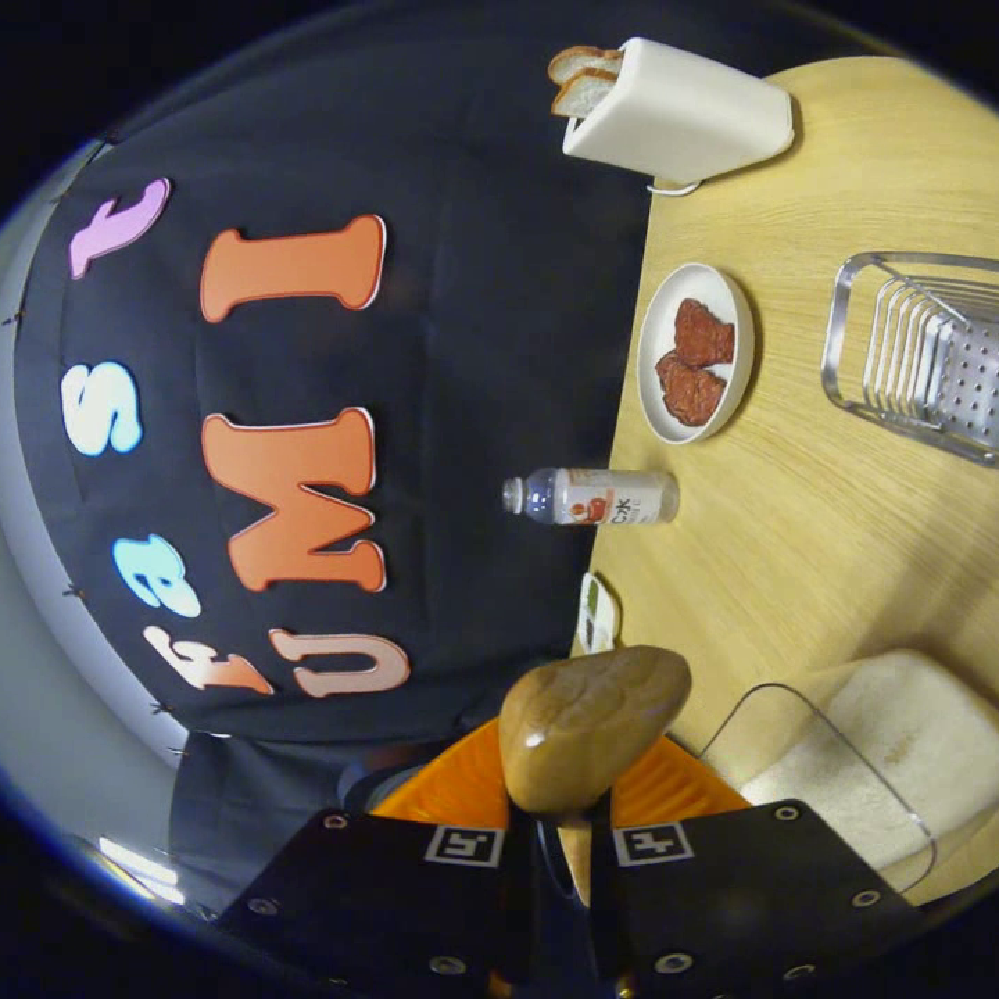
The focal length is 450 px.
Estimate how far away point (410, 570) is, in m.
0.784
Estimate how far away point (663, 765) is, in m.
0.097
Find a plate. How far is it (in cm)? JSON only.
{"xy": [701, 282], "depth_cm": 36.5}
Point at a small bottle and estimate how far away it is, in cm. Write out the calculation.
Position in the image: (584, 497)
Edges: (502, 496), (677, 496)
Size in pixels = 677 - 502 = 175 px
True size ~ 18.4 cm
Depth = focal length * true size / size in pixels = 450 * 18.4 / 175 = 47.3 cm
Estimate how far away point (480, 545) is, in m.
0.787
